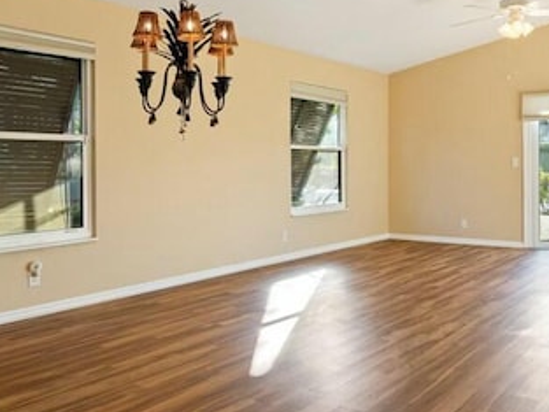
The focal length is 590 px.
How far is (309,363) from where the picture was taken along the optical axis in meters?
3.42

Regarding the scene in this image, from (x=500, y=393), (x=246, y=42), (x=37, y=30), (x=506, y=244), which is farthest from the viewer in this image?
(x=506, y=244)

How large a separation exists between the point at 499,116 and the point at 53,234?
593 cm

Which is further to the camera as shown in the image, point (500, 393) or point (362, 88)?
point (362, 88)

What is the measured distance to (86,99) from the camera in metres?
5.02

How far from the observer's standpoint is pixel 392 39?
7201 mm

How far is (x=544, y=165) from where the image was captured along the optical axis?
7668 millimetres

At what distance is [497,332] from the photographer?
3.93 metres

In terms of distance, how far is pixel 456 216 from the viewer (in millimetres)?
8374

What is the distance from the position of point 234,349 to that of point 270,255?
10.6 feet

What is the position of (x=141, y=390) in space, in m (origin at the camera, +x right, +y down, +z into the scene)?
(-0.67, 0.94, 3.13)

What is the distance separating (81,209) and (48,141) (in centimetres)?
63

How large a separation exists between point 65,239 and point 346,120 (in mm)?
4410

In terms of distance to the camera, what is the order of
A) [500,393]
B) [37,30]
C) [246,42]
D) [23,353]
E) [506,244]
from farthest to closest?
1. [506,244]
2. [246,42]
3. [37,30]
4. [23,353]
5. [500,393]

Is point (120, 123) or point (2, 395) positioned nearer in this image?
point (2, 395)

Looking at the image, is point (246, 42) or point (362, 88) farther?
point (362, 88)

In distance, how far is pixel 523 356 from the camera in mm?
3404

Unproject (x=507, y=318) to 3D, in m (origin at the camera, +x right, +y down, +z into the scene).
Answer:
(1.75, 0.83, 4.29)

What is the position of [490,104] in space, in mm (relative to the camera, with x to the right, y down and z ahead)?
(3041, -1434, 7956)

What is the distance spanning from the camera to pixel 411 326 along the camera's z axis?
4128 millimetres

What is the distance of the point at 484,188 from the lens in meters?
8.08

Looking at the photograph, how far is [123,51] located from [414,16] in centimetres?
326

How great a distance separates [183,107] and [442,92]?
6.04 meters
